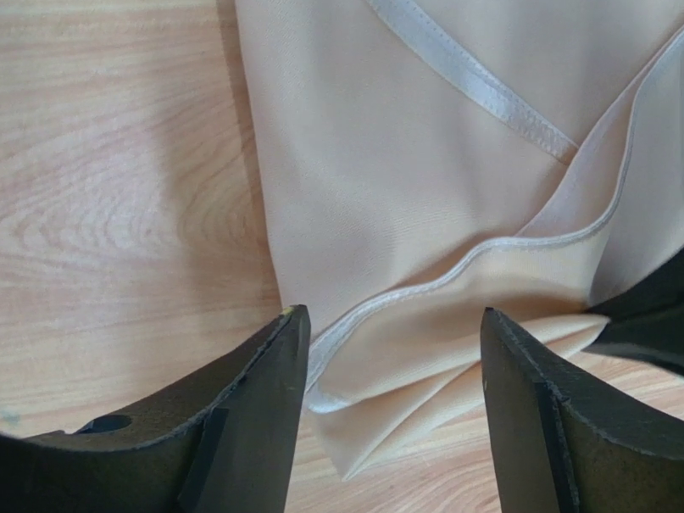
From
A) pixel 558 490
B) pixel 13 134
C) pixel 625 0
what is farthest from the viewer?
pixel 625 0

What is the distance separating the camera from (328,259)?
0.20m

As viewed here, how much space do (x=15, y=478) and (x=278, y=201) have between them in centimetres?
15.7

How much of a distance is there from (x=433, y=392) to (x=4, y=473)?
183mm

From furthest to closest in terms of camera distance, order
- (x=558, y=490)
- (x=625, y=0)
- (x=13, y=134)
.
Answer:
1. (x=625, y=0)
2. (x=13, y=134)
3. (x=558, y=490)

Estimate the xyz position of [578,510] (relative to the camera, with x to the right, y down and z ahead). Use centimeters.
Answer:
(2.9, 3.1, 6.5)

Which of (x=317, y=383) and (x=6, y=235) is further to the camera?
(x=317, y=383)

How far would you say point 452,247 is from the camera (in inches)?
8.41

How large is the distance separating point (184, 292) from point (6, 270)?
0.177ft

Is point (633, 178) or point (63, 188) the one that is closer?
point (63, 188)

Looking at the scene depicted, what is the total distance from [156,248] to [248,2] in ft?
0.28

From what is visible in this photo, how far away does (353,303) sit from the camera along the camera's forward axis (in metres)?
0.21

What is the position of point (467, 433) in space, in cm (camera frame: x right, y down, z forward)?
(5.6, 7.9, 24.3)

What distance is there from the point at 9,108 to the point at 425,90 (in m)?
0.13

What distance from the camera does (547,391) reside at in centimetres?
8.6

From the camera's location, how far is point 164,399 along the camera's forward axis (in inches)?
3.45

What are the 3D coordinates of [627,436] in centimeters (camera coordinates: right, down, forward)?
(3.6, 2.2, 6.5)

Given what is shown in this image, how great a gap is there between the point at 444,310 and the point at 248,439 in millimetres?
138

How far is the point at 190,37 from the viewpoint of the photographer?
7.03 inches

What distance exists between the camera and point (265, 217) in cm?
19.8

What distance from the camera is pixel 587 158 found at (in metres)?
0.21

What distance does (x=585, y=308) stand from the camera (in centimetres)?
22.1

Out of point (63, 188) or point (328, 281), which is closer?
point (63, 188)
